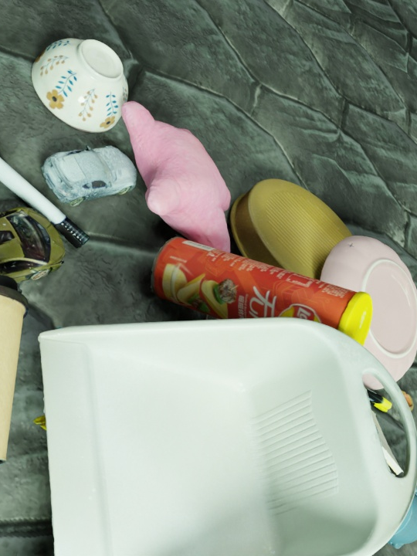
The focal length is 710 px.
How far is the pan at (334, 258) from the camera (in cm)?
91.6
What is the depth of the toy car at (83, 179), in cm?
75.5
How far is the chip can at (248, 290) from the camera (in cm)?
69.8
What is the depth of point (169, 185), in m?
0.773
